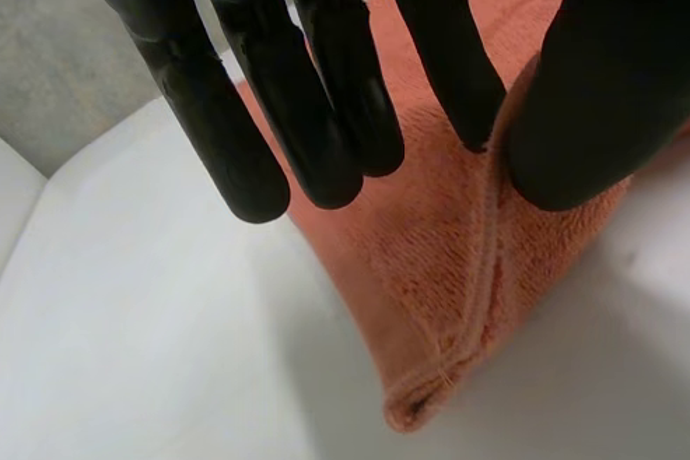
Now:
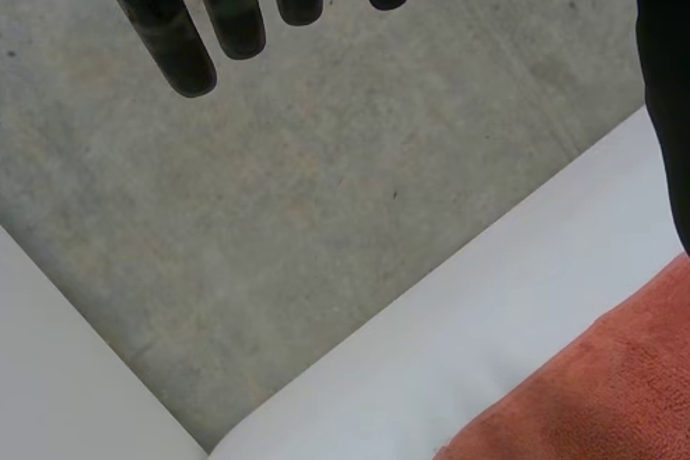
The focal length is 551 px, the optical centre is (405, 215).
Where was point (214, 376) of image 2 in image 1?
[47, 101]
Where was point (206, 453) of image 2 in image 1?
[45, 178]
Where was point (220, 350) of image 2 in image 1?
[51, 72]
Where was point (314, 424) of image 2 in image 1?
[161, 133]
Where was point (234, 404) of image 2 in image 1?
[73, 132]
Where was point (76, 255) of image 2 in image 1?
out of view
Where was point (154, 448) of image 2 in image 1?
out of view
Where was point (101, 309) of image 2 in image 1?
out of view
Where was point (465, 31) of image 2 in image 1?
out of view
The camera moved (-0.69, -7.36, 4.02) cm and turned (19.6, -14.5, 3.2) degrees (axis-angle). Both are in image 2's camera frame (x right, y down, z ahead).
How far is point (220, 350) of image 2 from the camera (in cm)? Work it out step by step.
Match in image 1: (51, 72)
Lens distortion: small
Without the rotation = (51, 72) rotated by (-19.6, 14.5, -3.2) degrees = (228, 283)
Shift in y = 283 - 350 = -67 px
Pixels from centre = 283 - 215 = 68 px
Depth = (focal length * move down - pixels from centre * move ahead) / shift = (551 * (-7.36) - 68 * 4.02) / (-67) = (-4055.36 - 273.36) / (-67) = -4328.72 / (-67) = 64.6 cm
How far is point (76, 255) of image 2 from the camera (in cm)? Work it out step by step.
Match in image 1: out of view, so can't triangulate
Depth ≈ 60.4 cm
